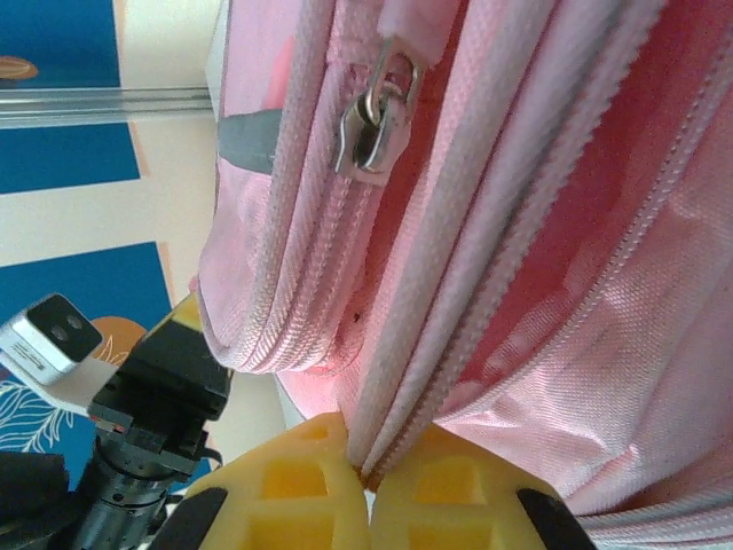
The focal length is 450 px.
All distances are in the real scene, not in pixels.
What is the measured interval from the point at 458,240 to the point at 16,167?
2.766 feet

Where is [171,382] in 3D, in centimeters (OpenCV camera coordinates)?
(-11.4, 6.3, 26.5)

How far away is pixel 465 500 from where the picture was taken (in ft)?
0.221

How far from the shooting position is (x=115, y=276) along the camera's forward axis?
72.8cm

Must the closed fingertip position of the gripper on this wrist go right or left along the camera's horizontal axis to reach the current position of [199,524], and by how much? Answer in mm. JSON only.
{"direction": "left", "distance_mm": 22}

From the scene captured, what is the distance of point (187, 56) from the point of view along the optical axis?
0.669 meters

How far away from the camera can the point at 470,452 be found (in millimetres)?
73

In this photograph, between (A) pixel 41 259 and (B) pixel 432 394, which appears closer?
(B) pixel 432 394

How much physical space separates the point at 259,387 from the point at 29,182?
491 mm

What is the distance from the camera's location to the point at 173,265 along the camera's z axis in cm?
76.6

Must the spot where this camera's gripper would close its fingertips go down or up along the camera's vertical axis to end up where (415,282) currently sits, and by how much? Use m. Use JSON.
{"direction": "up", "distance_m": 0.033}

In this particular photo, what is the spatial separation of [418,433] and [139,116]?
848 mm

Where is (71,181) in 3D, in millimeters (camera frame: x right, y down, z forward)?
(-468, -149, 713)

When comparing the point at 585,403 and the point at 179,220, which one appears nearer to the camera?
the point at 585,403

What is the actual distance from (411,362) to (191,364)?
22.6cm

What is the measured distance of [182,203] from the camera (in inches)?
30.72

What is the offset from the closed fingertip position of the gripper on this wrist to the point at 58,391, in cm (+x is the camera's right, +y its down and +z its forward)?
(-17.6, 3.3, 16.1)

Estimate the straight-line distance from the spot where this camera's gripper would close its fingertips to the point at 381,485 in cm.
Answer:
3.0

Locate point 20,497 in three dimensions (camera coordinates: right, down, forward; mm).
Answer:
(-194, 126, 252)

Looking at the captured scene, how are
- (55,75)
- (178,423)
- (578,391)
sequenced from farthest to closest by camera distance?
1. (55,75)
2. (178,423)
3. (578,391)

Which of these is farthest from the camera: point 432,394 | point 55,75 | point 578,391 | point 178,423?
point 55,75

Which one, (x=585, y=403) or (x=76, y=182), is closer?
(x=585, y=403)

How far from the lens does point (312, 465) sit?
7.1 cm

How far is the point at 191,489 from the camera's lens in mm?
63

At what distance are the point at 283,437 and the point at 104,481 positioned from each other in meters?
0.261

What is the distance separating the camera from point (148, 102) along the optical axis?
75.6 cm

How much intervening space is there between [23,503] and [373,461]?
285mm
